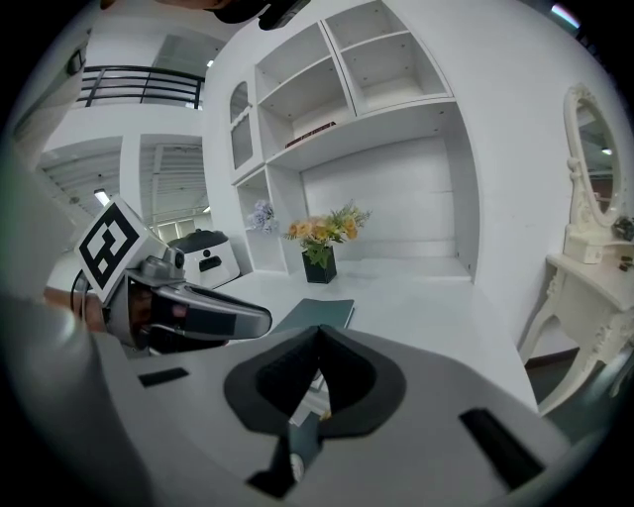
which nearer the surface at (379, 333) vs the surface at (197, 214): The surface at (379, 333)
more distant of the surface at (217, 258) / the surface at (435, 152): The surface at (217, 258)
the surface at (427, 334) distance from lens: 22.6 centimetres
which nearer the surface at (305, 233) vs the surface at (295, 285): The surface at (305, 233)
